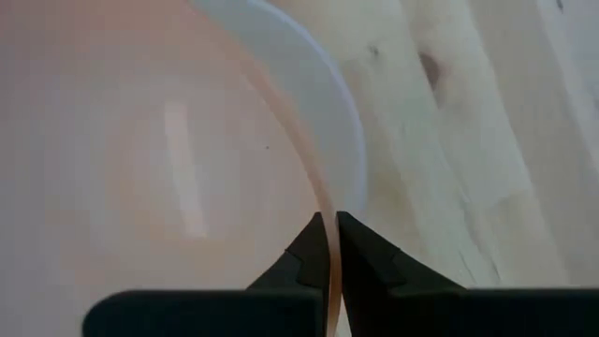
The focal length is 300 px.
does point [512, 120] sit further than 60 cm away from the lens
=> nope
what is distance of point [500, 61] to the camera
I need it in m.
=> 0.221 m
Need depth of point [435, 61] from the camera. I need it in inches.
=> 8.9 in
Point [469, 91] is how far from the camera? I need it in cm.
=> 22.4 cm
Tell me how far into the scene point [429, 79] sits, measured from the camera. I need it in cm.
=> 22.7 cm
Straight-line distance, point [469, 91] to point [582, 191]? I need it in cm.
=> 11.0 cm
